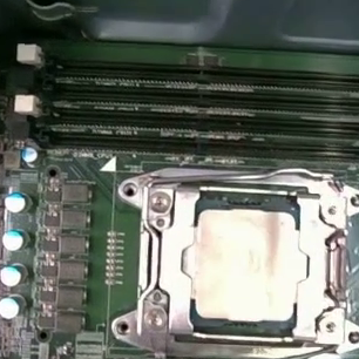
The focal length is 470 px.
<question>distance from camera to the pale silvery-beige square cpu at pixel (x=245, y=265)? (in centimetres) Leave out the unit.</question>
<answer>18.3</answer>
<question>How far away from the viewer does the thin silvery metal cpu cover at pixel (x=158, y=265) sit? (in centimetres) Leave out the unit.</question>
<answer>18.3</answer>
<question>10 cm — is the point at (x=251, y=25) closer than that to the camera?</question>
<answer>no</answer>
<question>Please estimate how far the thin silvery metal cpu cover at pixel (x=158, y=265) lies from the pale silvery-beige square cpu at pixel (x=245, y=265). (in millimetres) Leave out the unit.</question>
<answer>34</answer>
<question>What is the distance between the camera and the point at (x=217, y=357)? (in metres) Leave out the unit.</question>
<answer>0.183</answer>
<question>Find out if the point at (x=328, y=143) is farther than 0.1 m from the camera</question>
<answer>yes</answer>
